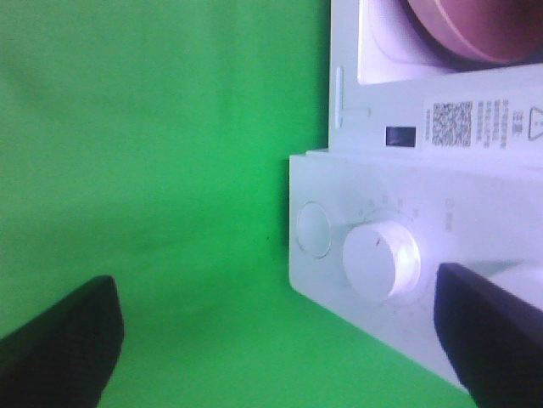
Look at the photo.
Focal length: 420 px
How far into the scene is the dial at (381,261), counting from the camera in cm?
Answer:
Estimated at 19.6 cm.
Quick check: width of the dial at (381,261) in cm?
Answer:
3.7 cm
